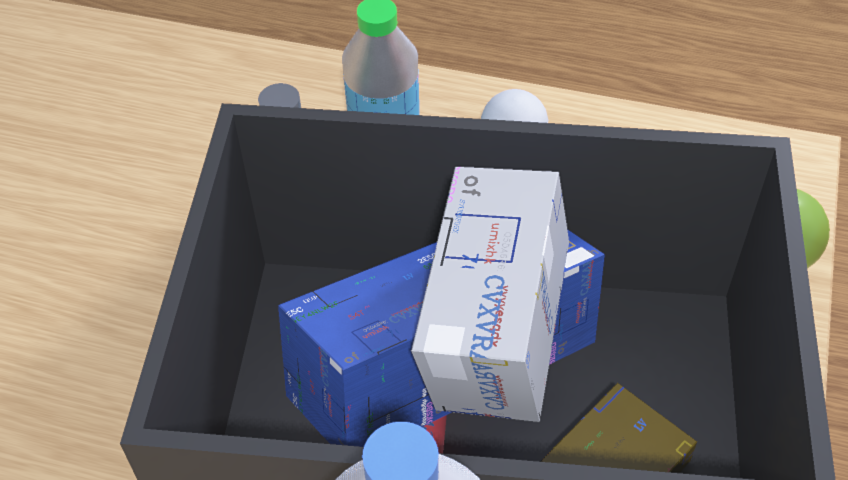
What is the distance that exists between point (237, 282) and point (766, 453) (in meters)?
0.376

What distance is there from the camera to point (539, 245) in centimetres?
64.0

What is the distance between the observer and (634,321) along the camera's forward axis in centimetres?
85.3

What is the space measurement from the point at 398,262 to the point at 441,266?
8.1cm

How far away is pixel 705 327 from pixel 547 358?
222 millimetres

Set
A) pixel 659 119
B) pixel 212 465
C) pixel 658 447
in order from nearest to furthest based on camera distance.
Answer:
pixel 212 465
pixel 658 447
pixel 659 119

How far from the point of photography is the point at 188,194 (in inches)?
37.14

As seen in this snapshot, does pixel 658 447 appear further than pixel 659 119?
No

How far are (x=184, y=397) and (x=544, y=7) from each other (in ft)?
5.055

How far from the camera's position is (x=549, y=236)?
651mm

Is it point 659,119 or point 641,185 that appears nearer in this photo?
point 641,185

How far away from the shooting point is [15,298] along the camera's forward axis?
88.0cm

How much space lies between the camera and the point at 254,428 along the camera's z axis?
0.802 metres

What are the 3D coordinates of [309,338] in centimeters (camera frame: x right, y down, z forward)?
(-6.7, 5.8, 65.9)

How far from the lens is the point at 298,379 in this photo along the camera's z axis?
69.6 centimetres

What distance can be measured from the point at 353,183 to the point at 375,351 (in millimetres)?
192

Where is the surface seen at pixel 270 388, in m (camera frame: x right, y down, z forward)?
(-0.112, 0.108, 0.822)

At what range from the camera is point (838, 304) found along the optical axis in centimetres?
166.7

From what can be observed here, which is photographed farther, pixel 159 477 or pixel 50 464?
pixel 50 464

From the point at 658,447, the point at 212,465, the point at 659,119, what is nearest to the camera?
the point at 212,465

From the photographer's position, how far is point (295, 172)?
80.3cm

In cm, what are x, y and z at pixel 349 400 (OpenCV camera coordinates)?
(-4.3, 9.2, 64.8)

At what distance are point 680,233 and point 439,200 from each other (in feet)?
0.575
